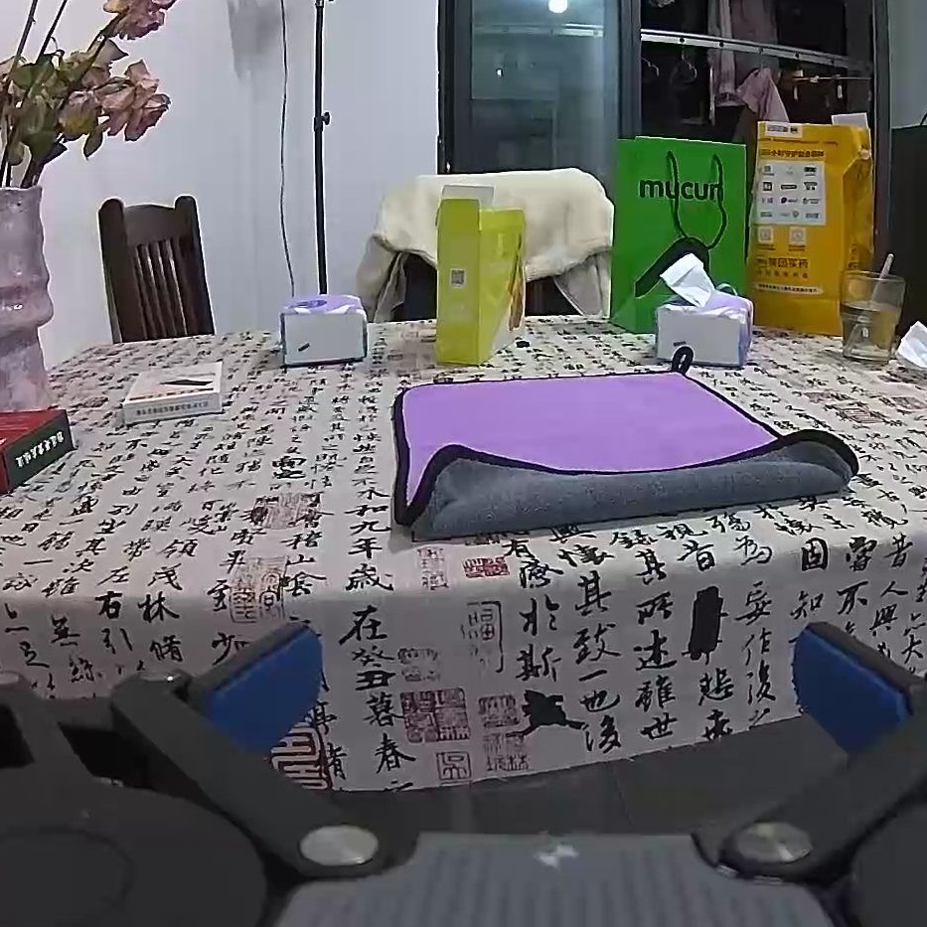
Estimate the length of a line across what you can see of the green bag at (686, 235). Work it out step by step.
Real size ≈ 18.6 cm
Edges: (613, 234), (745, 236)
Size in pixels = √((745 - 613)² + (236 - 234)²) = 132 px
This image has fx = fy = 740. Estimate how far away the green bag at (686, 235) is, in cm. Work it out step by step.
Distance = focal length × real size / size in pixels = 740 × 18.6 / 132 = 104.3 cm
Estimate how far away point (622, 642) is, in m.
0.383
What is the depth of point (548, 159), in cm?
243.4
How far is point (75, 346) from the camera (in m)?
0.950
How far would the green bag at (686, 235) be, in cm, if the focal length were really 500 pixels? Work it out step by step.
Distance = focal length × real size / size in pixels = 500 × 18.6 / 132 = 70.5 cm
